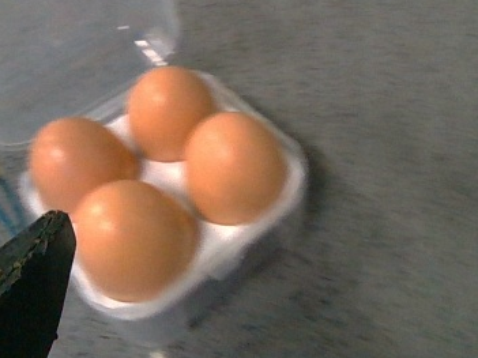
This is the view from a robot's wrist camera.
Q: Could a parallel gripper set to 10 centimeters close around the egg located at (x=136, y=236)? Reply YES or NO.
A: YES.
Q: In this picture, how far from the camera is the egg located at (x=136, y=236), in cm? Roughly is fine.
A: It's roughly 18 centimeters from the lens.
